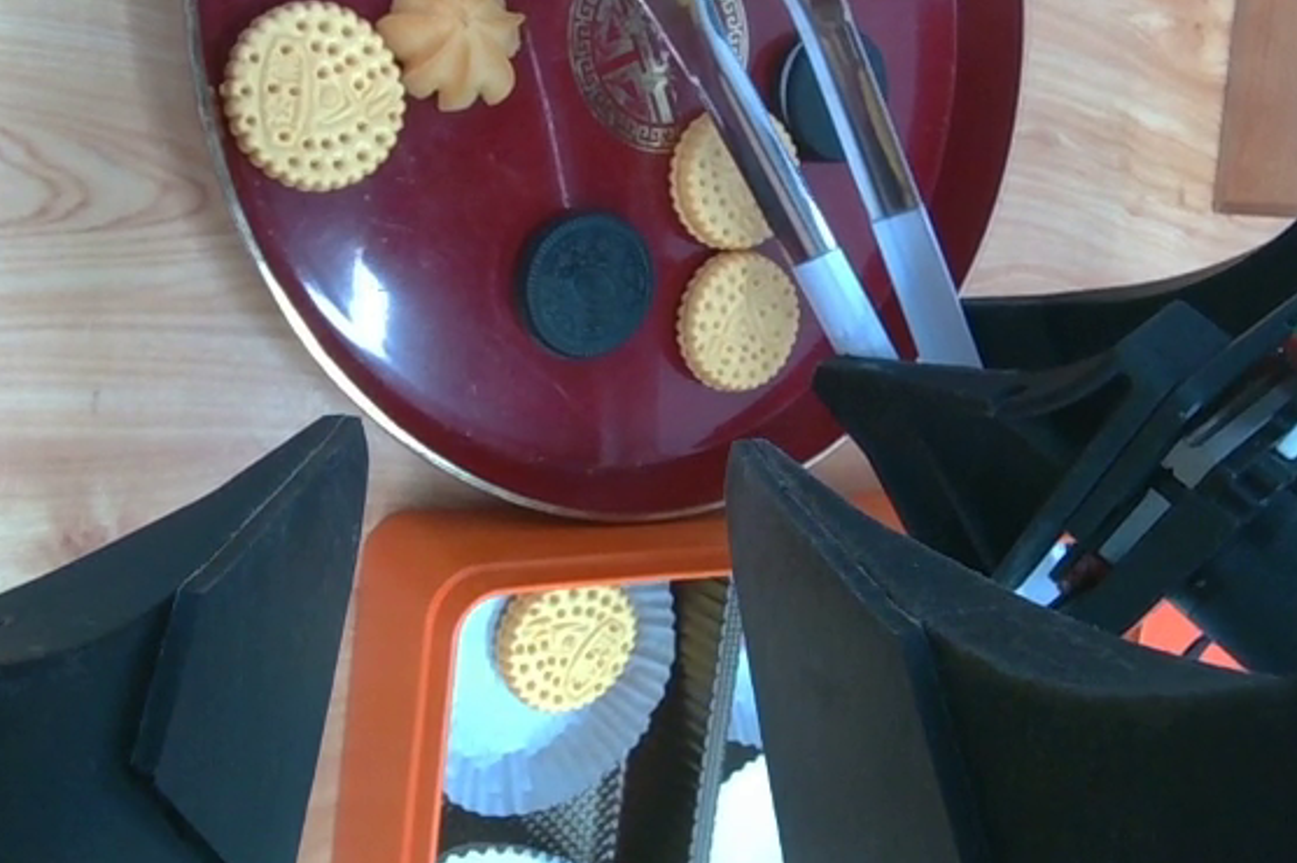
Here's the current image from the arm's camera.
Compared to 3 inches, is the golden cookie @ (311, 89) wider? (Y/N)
N

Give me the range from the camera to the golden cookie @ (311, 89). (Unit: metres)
The golden cookie @ (311, 89) sits about 0.261 metres away.

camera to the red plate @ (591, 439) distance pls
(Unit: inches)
The camera is 13.1 inches from the red plate @ (591, 439).

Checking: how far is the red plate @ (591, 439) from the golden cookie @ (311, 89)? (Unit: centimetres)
14.3 centimetres

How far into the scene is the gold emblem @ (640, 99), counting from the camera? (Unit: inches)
12.7 inches, roughly.

